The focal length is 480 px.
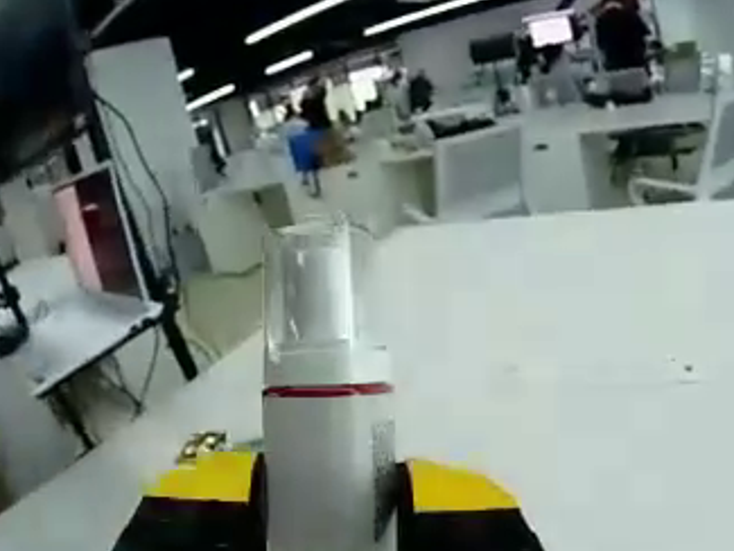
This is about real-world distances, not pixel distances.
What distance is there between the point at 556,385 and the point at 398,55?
5.741 m

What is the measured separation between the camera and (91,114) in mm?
496

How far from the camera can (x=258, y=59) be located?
521.7 centimetres

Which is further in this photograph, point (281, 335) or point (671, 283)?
point (671, 283)

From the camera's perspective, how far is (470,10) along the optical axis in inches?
208.89

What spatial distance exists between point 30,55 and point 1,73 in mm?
197

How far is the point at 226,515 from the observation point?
0.080 meters

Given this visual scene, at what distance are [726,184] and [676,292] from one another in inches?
54.73

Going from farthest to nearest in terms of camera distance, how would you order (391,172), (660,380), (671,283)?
(391,172)
(671,283)
(660,380)

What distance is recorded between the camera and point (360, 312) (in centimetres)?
11.0

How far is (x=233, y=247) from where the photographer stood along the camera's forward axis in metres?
3.921

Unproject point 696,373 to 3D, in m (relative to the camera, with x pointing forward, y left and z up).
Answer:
(0.428, -0.366, -0.115)

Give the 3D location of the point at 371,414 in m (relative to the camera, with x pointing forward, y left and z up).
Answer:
(0.105, -0.001, -0.031)

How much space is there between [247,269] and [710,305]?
377.5 cm

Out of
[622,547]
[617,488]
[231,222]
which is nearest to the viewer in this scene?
[622,547]

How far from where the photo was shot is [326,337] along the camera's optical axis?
10.6cm

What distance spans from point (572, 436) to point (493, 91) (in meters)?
5.785

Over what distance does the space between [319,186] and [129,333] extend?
95.52 inches

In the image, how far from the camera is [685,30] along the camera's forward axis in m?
4.404

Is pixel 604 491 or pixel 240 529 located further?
pixel 604 491

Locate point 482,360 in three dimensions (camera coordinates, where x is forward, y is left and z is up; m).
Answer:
(0.600, -0.150, -0.111)

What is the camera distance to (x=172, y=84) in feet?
14.935

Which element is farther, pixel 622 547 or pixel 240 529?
pixel 622 547
